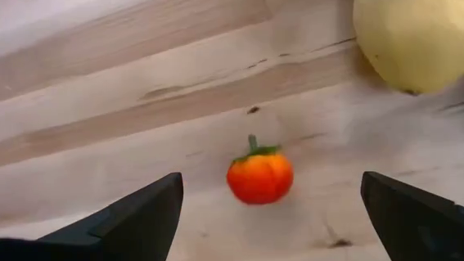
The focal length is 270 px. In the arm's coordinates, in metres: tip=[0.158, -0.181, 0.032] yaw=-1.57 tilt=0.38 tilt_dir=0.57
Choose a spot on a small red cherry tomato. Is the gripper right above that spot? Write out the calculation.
Small red cherry tomato: at (261, 176)
Spot straight below the gripper: (282, 175)
Offset right in the image ≈ -0.010 m
Offset up in the image ≈ 0.000 m
Image right, in the arm's axes = (cos(yaw), sin(yaw)) = (cos(-1.57), sin(-1.57)) = (0.001, -1.000)
Image up, in the arm's axes = (-sin(yaw), cos(yaw)) = (1.000, 0.001)
Move = offset right × image right + offset up × image up = -0.010 × (0.001, -1.000) + 0.000 × (1.000, 0.001) = (0.000, 0.010) m
New position = tip + move = (0.158, -0.181) + (0.000, 0.010) = (0.158, -0.171) m
Length of the move = √(0.000² + 0.010²) = 0.010 m
Lined up (within 0.02 m)? 0.010 < 0.02, so yes
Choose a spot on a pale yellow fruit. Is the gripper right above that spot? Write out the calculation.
Pale yellow fruit: at (427, 34)
Spot straight below the gripper: (282, 175)
Offset right in the image ≈ 0.053 m
Offset up in the image ≈ 0.057 m
Image right, in the arm's axes = (cos(yaw), sin(yaw)) = (cos(-1.57), sin(-1.57)) = (0.001, -1.000)
Image up, in the arm's axes = (-sin(yaw), cos(yaw)) = (1.000, 0.001)
Move = offset right × image right + offset up × image up = 0.053 × (0.001, -1.000) + 0.057 × (1.000, 0.001) = (0.057, -0.053) m
New position = tip + move = (0.158, -0.181) + (0.057, -0.053) = (0.215, -0.234) m
Length of the move = √(0.057² + (-0.053)²) = 0.078 m
Lined up (within 0.02 m)? 0.078 ≥ 0.02, so no
